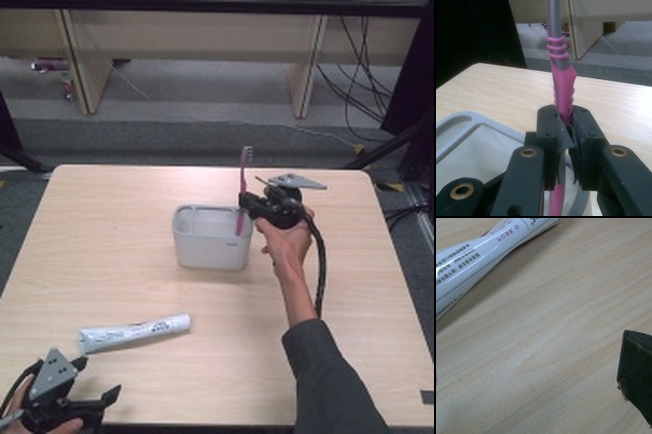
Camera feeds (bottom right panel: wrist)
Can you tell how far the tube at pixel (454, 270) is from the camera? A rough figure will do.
~13 cm
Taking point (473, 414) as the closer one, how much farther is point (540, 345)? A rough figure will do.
~3 cm
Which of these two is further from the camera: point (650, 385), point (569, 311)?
Point (569, 311)
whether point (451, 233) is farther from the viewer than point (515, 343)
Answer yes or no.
Yes
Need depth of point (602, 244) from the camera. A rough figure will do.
~21 cm
